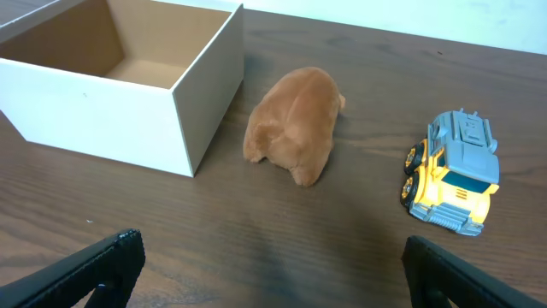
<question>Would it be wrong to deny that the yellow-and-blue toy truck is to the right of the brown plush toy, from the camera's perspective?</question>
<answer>Yes.</answer>
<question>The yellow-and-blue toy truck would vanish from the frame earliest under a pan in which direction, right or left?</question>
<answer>Left.</answer>
